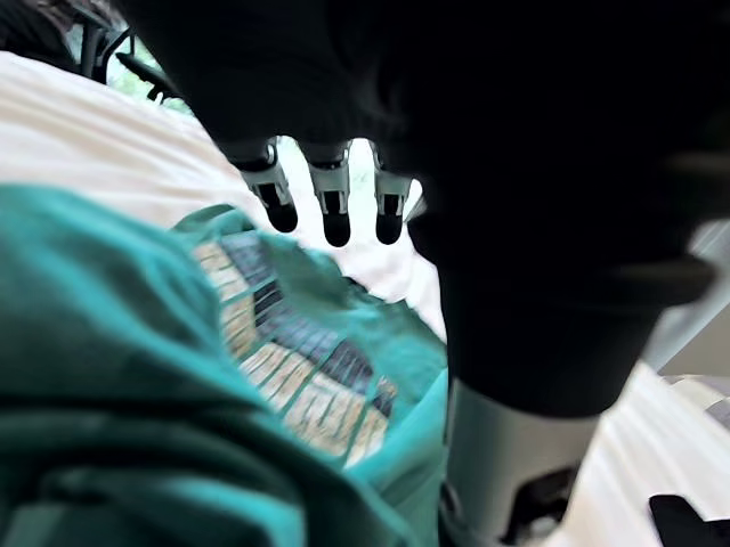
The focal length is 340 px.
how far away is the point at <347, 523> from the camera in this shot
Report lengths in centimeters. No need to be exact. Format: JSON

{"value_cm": 10}

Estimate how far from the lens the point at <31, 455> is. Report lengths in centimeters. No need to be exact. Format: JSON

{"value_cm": 8}

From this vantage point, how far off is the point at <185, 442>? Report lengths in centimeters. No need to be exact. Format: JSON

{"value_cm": 9}

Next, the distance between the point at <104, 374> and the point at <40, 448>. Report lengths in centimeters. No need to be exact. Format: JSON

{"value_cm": 2}

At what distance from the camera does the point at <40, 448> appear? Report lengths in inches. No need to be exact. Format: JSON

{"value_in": 3}

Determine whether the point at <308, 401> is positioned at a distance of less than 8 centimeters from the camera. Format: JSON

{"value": false}

